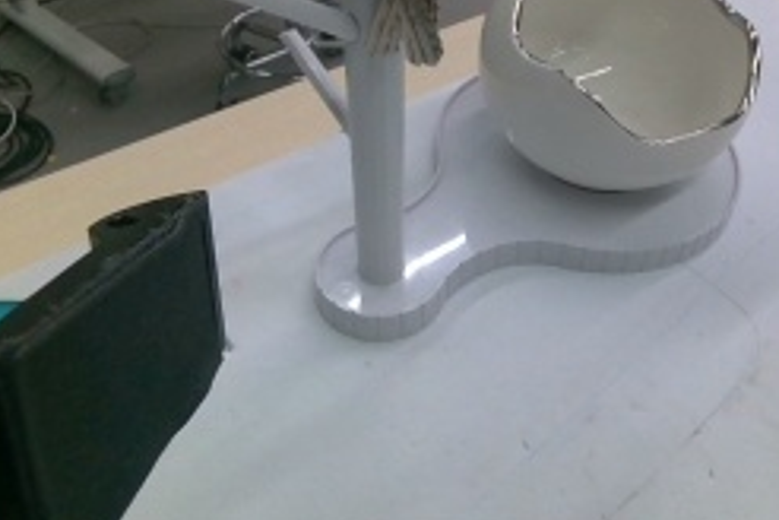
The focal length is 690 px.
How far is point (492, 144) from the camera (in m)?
0.37
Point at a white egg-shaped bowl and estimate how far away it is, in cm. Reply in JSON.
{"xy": [619, 61], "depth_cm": 37.9}
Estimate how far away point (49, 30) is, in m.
1.48
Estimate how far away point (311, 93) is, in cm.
44.7
